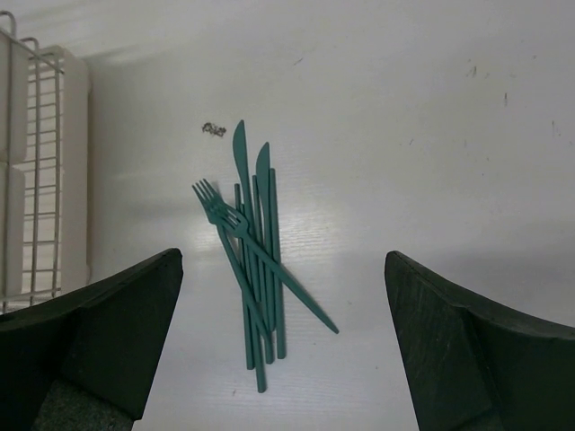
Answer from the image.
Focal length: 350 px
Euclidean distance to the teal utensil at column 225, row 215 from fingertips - 23.1 cm
